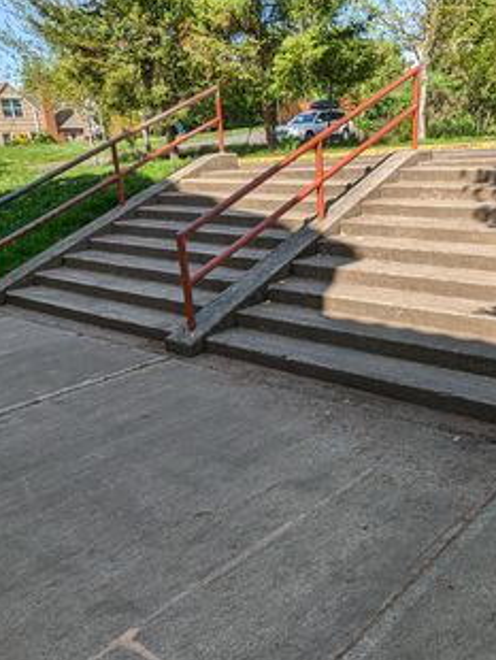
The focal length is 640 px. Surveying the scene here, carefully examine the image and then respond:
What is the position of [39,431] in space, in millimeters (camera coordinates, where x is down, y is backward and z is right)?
(703, -4496, -1380)

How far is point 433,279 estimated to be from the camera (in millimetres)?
5223

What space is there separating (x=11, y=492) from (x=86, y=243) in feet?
18.0

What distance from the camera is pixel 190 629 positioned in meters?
2.46

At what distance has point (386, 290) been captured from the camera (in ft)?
18.1

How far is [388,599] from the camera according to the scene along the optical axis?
2.46 metres

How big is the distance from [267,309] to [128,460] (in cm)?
231

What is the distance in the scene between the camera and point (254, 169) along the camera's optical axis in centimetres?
994

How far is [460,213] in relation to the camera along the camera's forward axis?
620 cm

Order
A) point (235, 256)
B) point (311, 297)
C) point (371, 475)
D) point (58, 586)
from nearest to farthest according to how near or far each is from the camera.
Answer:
point (58, 586) → point (371, 475) → point (311, 297) → point (235, 256)

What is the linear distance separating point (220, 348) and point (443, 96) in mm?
19473

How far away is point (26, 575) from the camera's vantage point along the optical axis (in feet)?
9.62

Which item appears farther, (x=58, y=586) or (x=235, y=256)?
(x=235, y=256)

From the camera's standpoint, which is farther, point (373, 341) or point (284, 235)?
point (284, 235)

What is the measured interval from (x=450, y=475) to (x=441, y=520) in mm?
437

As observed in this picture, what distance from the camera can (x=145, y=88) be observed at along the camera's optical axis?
1895 centimetres

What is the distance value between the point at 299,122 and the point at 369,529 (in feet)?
85.3

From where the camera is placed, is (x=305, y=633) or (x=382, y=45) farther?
(x=382, y=45)

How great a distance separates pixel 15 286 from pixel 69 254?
2.56 feet

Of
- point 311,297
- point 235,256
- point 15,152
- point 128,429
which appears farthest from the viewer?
point 15,152

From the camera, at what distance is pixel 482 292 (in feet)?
16.3

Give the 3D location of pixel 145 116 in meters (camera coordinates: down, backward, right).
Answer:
(-5.93, -19.72, -2.75)

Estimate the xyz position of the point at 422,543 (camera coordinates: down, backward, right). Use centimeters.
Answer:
(98, -278, 80)
